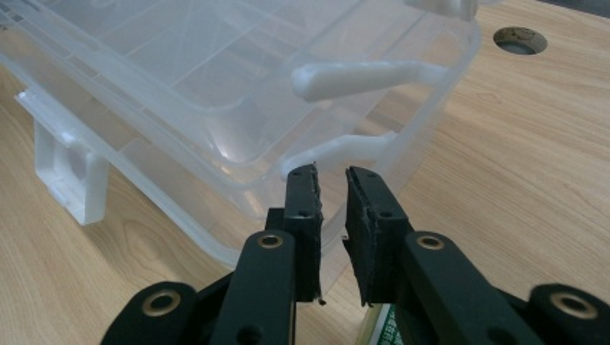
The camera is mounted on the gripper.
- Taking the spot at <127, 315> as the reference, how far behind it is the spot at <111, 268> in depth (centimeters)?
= 16.3
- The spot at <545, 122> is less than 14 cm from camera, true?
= Nope
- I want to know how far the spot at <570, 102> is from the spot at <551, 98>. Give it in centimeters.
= 1.4
